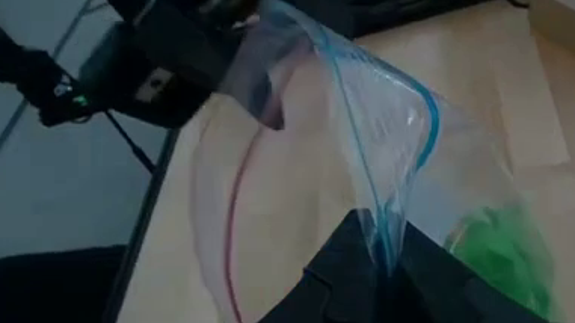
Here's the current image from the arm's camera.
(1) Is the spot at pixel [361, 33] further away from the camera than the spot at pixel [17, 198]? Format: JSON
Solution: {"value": false}
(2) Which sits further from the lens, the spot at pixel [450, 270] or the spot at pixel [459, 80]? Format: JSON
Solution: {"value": "spot at pixel [459, 80]"}
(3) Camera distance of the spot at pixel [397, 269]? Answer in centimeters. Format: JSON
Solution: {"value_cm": 7.9}
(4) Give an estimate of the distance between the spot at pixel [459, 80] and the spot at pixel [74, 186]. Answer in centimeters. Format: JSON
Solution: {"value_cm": 185.6}
